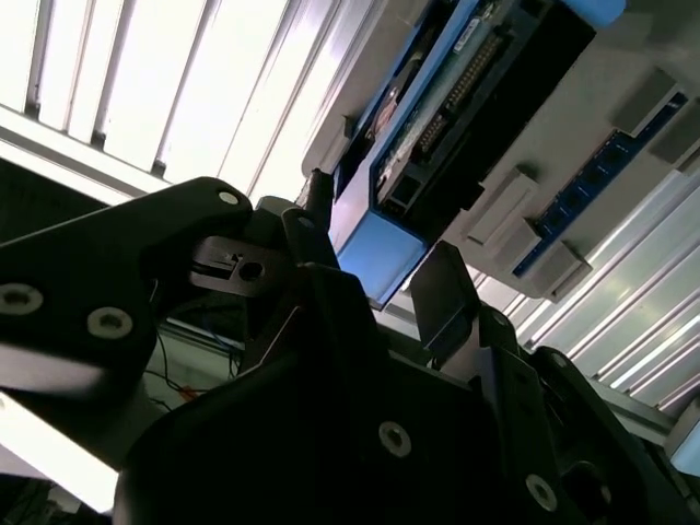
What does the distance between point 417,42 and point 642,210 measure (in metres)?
0.199

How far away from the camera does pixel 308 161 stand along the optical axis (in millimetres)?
269

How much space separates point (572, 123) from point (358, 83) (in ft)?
0.426

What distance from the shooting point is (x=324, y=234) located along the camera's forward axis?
11.3 cm

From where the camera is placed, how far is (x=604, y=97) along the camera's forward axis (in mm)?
248

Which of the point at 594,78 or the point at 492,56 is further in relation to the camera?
the point at 594,78

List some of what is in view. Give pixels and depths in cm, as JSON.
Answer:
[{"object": "disk", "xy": [459, 89], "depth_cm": 11.5}]

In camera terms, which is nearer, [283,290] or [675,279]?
[283,290]

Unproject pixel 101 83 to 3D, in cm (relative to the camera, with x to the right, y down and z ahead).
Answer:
(-14.7, -10.5, 25.5)

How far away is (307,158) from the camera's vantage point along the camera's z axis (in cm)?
26.8

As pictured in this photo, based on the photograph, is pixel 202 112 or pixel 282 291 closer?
pixel 282 291

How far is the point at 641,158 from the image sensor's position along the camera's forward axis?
0.268 meters

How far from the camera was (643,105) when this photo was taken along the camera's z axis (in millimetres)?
238

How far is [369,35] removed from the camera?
0.239 meters

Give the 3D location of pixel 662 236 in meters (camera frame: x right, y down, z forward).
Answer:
(0.224, -0.017, 0.306)

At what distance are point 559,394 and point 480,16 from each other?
0.107 meters

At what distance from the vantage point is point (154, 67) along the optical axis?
0.821ft

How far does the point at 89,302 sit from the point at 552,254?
298 millimetres
